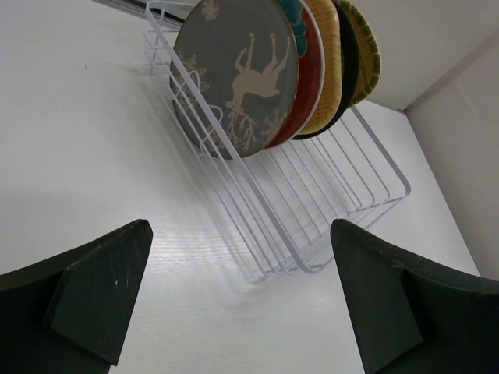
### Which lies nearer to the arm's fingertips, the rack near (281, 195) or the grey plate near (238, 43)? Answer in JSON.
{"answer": "grey plate"}

